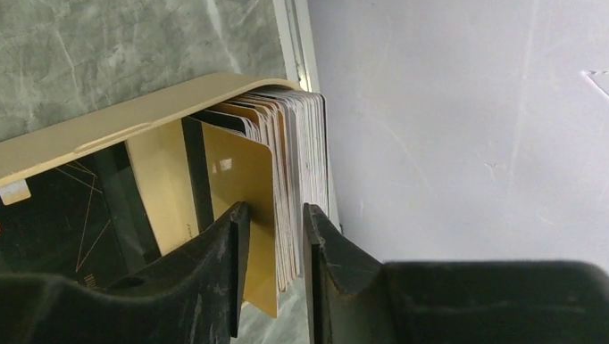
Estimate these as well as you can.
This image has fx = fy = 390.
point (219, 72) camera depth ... 7.3 in
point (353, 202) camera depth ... 13.6 in
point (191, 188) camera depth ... 6.6 in
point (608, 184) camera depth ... 7.7 in
